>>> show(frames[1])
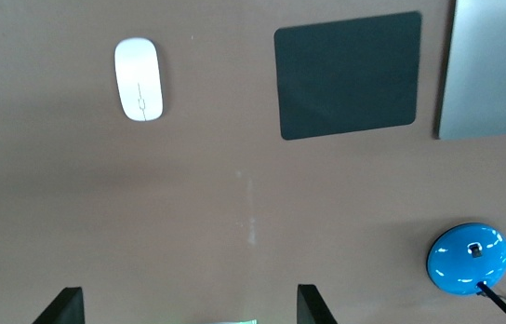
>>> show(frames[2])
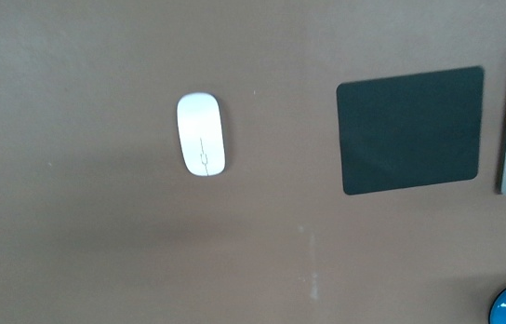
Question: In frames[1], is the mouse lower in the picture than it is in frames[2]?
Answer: No

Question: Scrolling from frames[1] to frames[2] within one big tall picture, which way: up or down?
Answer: Up

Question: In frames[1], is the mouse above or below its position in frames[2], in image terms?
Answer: Above

